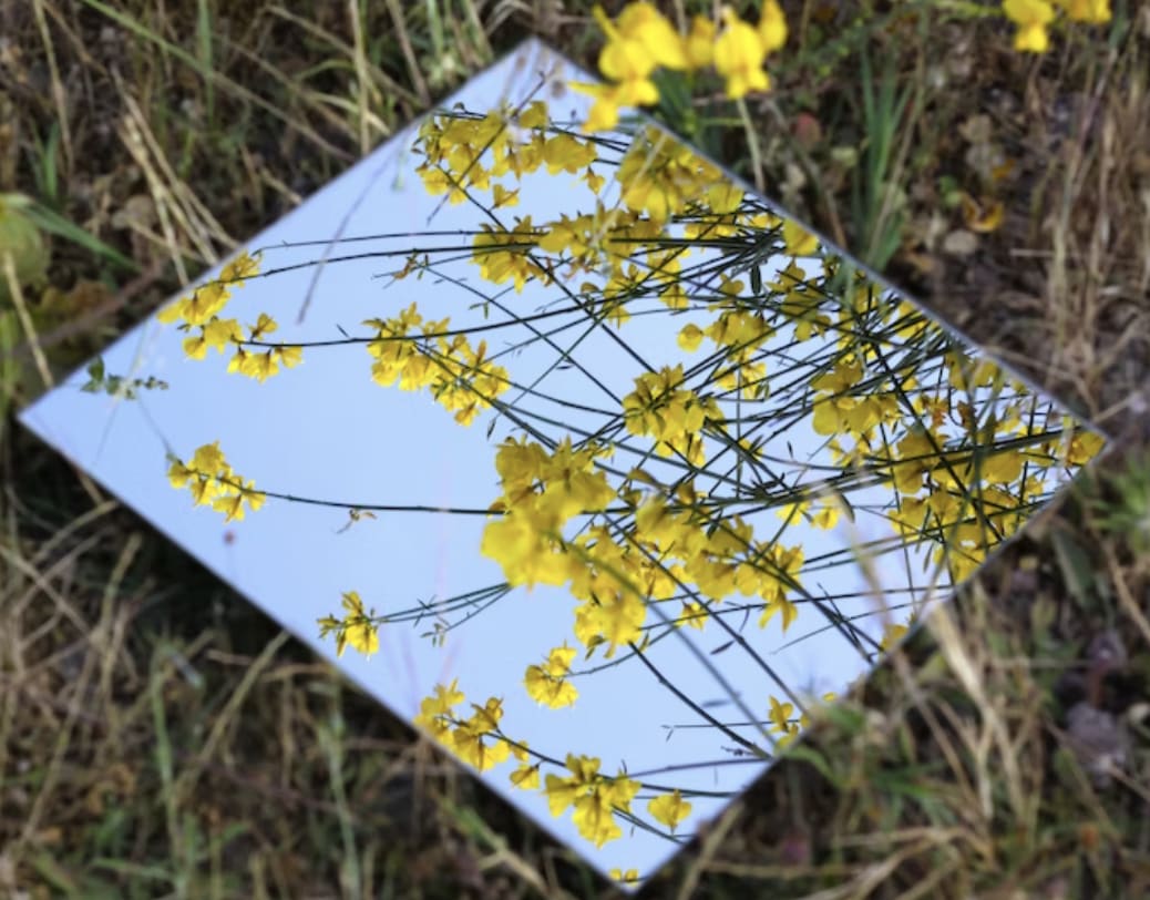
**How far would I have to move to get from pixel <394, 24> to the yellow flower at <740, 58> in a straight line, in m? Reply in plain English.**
Measured in 3D, the distance from pixel <394, 24> to the yellow flower at <740, 58> is 0.118 m.

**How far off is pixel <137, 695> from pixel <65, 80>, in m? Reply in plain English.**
The real-world distance between pixel <65, 80> and pixel <137, 695> is approximately 0.184 m.

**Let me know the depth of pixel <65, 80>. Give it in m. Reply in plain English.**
Looking through the camera, pixel <65, 80> is about 0.629 m away.

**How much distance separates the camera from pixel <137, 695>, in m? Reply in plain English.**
Pixel <137, 695> sits 0.585 m from the camera.

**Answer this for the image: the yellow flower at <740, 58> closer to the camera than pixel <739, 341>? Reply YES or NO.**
YES

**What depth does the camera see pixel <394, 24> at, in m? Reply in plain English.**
Relative to the camera, pixel <394, 24> sits at a depth of 0.630 m.

